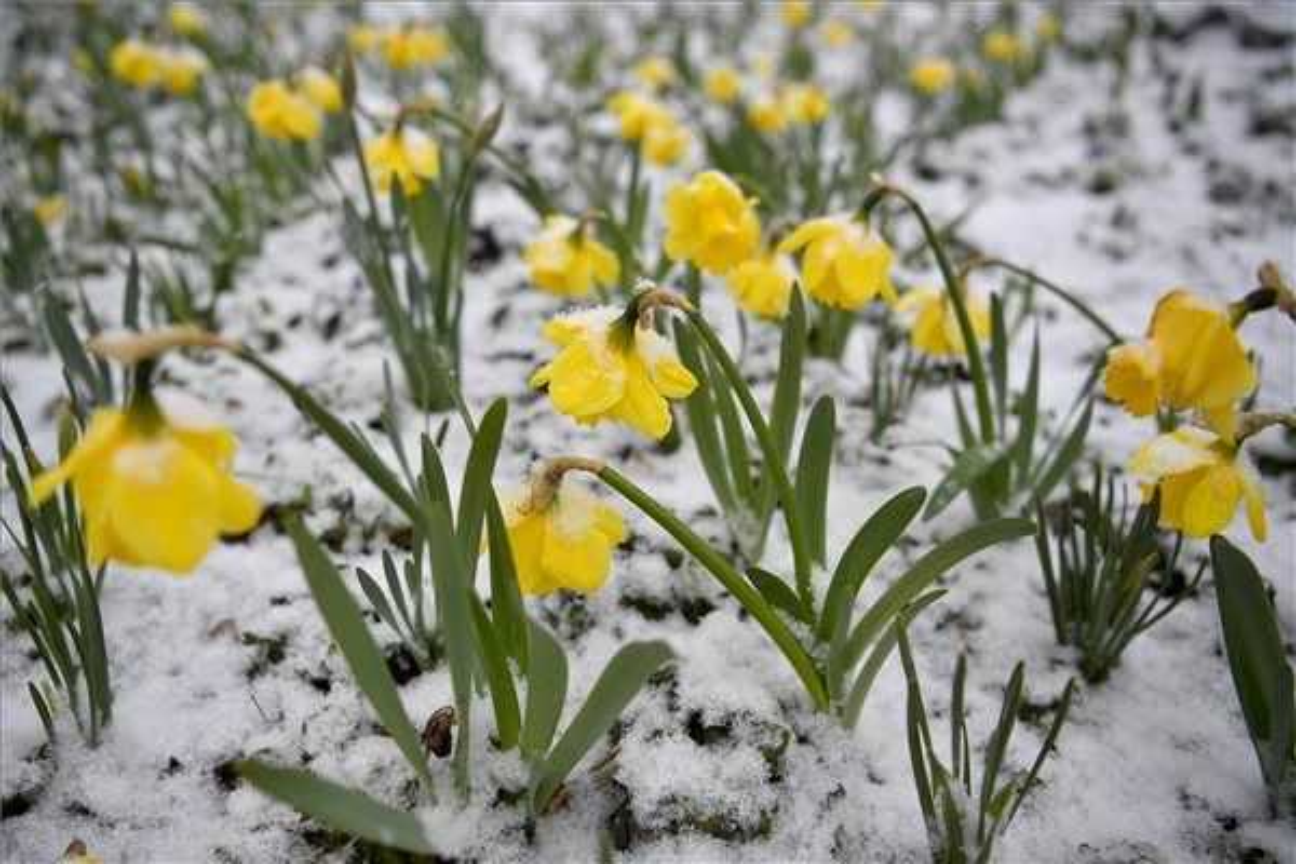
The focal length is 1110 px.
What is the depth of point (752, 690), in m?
0.51
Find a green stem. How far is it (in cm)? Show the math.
Location: (770, 456)
Endpoints: (696, 312), (813, 608)
Size in pixels = sqrt((813 - 696)^2 + (608 - 312)^2) = 318 px
Real size ≈ 13.7 cm
Depth = focal length * real size / size in pixels = 1110 * 13.7 / 318 = 47.8 cm
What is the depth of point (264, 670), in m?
0.53
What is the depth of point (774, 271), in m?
0.62
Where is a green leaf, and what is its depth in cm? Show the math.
Location: (357, 646)
Endpoints: (290, 517), (430, 793)
Size in pixels = sqrt((430 - 290)^2 + (793 - 517)^2) = 309 px
Real size ≈ 10.9 cm
Depth = focal length * real size / size in pixels = 1110 * 10.9 / 309 = 39.2 cm
